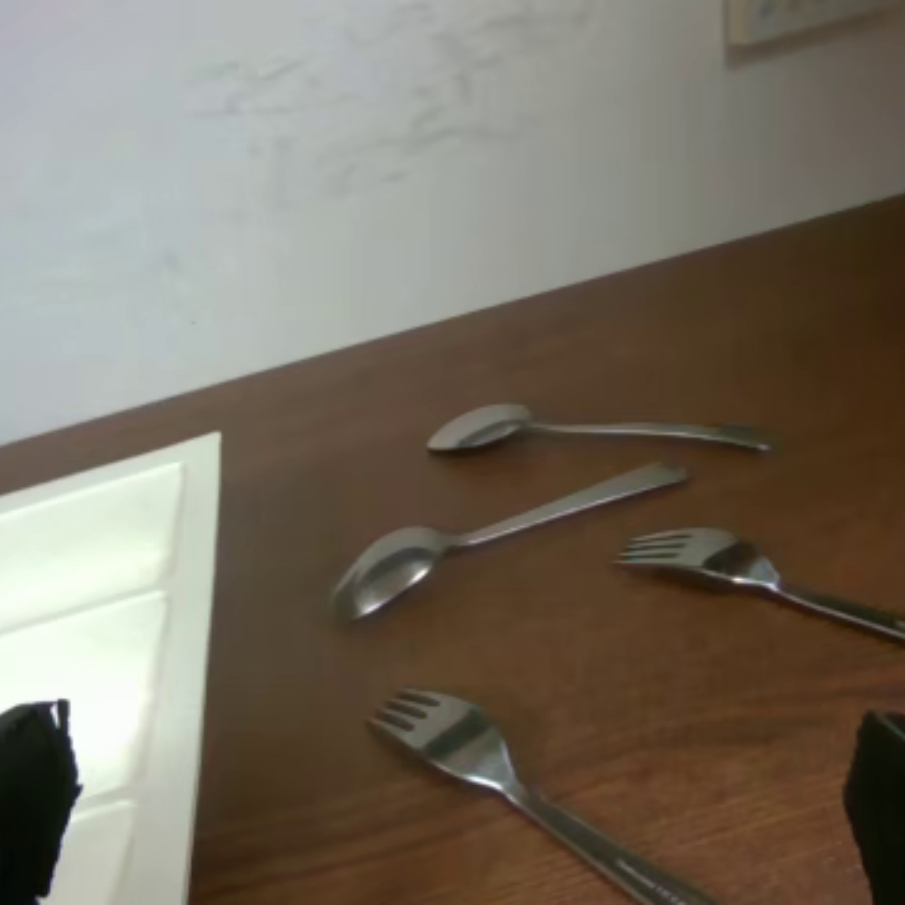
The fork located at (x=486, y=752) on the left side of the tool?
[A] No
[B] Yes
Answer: [A]
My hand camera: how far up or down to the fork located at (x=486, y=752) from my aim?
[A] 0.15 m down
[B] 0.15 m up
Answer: [A]
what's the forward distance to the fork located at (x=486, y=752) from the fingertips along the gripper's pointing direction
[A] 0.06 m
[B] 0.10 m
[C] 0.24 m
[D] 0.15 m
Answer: [D]
